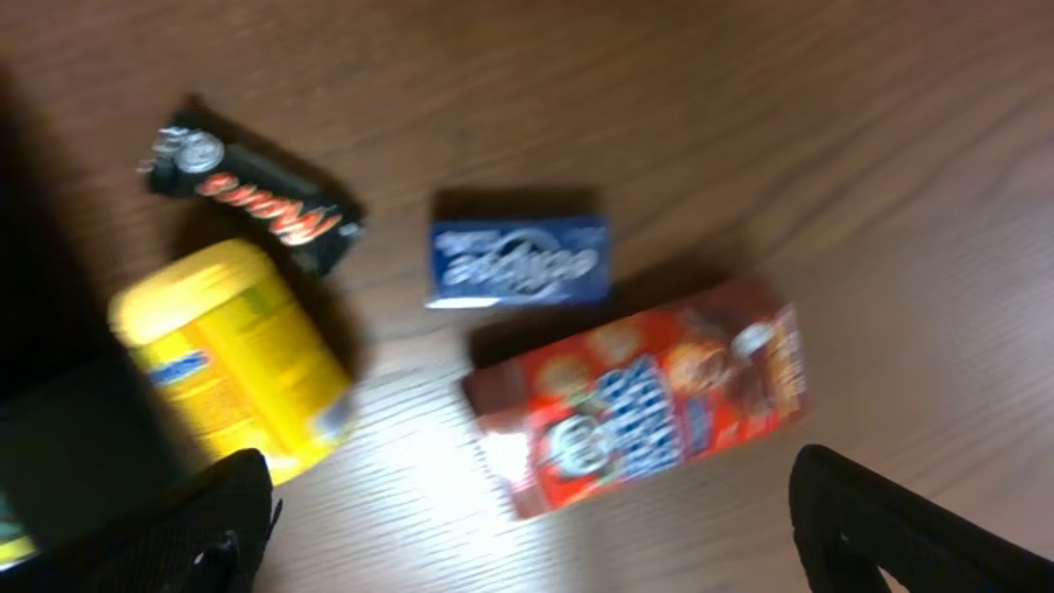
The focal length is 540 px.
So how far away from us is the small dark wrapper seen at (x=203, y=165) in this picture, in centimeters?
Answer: About 21.3 cm from the camera.
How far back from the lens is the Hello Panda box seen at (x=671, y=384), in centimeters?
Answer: The depth is 22.8 cm.
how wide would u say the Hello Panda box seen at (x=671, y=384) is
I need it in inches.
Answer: Somewhere near 2.7 in.
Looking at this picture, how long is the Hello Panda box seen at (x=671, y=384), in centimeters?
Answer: I make the Hello Panda box seen at (x=671, y=384) about 14.4 cm.
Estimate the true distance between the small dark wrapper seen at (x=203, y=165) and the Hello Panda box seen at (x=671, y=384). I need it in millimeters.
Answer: About 212 mm, straight-line.
